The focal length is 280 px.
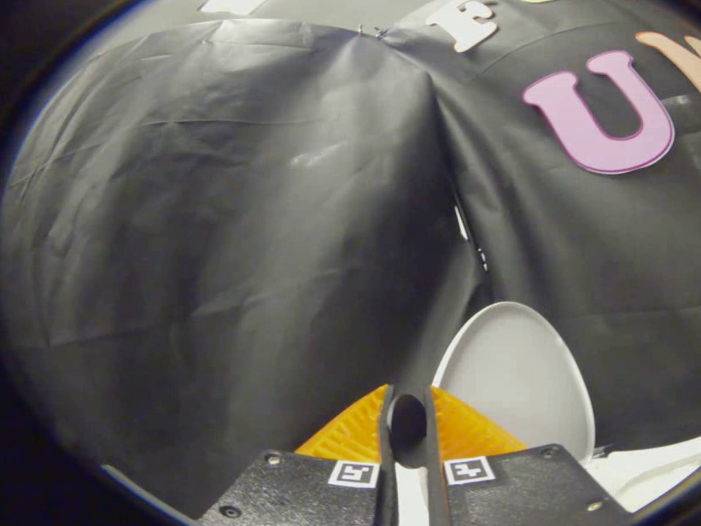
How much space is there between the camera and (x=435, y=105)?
658mm

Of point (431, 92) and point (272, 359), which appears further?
point (431, 92)

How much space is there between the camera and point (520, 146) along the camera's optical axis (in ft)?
1.60

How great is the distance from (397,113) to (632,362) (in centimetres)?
85.7

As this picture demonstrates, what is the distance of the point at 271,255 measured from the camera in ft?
1.32

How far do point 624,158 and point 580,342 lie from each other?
0.45 metres

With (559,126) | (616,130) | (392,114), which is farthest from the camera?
(392,114)

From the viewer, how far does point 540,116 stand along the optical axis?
0.43 m

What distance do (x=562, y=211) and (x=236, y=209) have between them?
616 mm

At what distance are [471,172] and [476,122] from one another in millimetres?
188

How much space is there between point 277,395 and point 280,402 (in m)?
0.01

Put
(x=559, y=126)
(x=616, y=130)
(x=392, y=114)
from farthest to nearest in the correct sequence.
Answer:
(x=392, y=114)
(x=559, y=126)
(x=616, y=130)

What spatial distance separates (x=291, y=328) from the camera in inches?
14.05

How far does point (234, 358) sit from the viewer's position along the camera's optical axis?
336mm

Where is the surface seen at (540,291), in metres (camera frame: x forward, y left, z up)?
(0.451, -0.372, -0.067)

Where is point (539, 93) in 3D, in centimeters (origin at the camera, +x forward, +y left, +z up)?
(41.1, -41.0, 47.8)

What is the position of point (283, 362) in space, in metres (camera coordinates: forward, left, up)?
(0.338, 0.096, -0.149)

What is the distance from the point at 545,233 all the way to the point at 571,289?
145mm

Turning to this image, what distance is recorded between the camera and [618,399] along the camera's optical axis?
0.924 feet

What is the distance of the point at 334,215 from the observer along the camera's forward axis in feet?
1.42

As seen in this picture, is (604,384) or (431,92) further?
(431,92)

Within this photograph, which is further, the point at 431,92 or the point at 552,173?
the point at 431,92

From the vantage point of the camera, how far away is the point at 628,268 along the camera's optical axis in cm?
30.6
